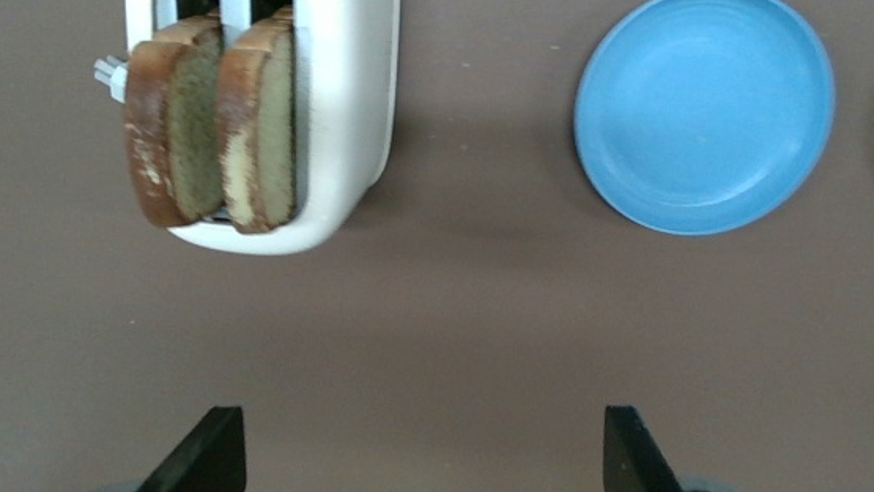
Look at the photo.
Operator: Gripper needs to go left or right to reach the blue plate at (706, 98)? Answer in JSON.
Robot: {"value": "right"}
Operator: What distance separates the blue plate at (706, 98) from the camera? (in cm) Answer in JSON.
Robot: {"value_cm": 49.1}
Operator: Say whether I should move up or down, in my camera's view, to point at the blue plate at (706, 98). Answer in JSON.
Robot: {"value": "up"}
